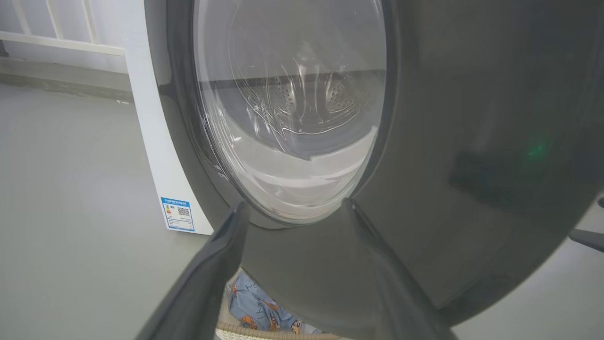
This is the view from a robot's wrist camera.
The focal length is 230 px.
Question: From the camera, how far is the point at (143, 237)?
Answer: 58 cm

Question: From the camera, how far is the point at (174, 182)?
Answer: 50 cm

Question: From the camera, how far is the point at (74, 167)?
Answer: 74 cm

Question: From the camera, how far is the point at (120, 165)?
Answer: 79 cm

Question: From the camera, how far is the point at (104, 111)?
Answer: 107 cm

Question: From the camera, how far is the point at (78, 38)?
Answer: 100 cm

